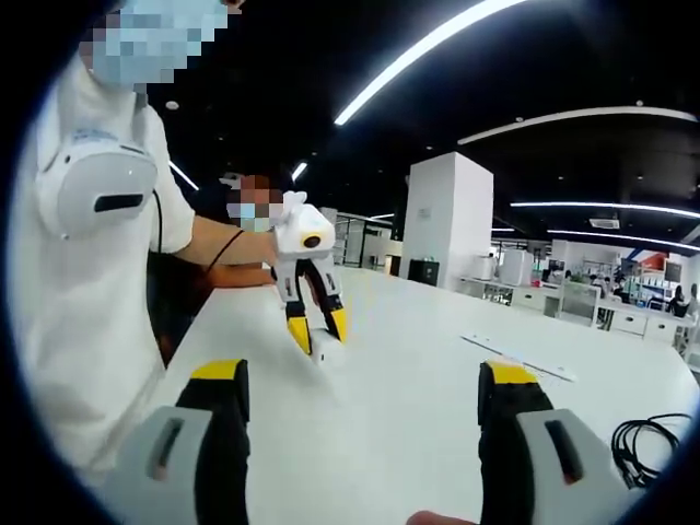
For this image, determine the depth of the strip located at column 514, row 357. Tell me briefly. -> Depth: 377 millimeters.
How far away from the viewer does the adapter located at column 325, row 352 sit? Tell me briefly. -> Approximately 257 millimeters.
Estimate the distance from the camera to the surface at column 329, row 135. Tell me briefly. -> Roughly 3269 millimeters from the viewpoint.
the depth at the surface at column 360, row 417? Tell me briefly. -> About 210 millimeters.
Which one is more distant from the lens: the surface at column 540, row 156 or the surface at column 453, row 388? Answer in a sentence. -> The surface at column 540, row 156 is more distant.
dist the adapter located at column 325, row 352 to the strip located at column 514, row 357? Tell me briefly. -> About 386 millimeters apart.
The surface at column 540, row 248 vs the surface at column 424, row 118: is the first one nearer the camera? True or false? -> false
